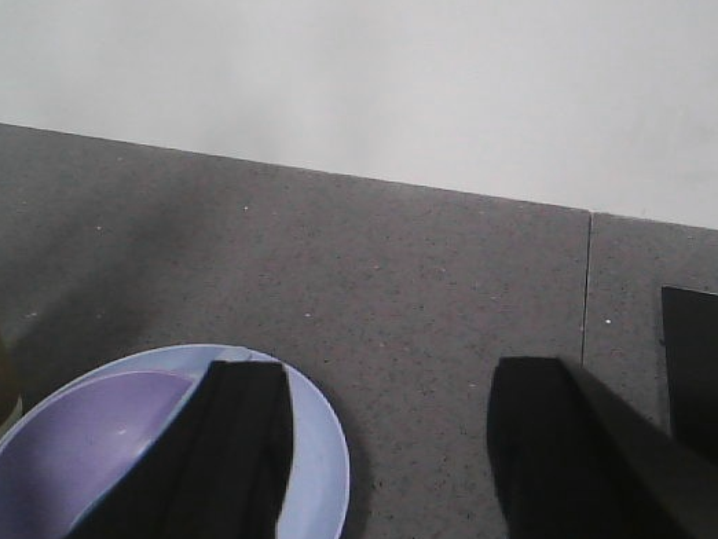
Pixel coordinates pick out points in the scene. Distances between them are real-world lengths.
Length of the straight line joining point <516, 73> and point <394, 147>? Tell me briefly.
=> They're about 15.0 cm apart.
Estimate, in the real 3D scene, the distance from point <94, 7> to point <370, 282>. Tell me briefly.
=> About 41.1 cm.
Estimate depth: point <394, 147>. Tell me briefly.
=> 70.1 cm, roughly.
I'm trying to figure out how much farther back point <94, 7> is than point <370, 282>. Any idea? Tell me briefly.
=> I'd say 10.2 cm.
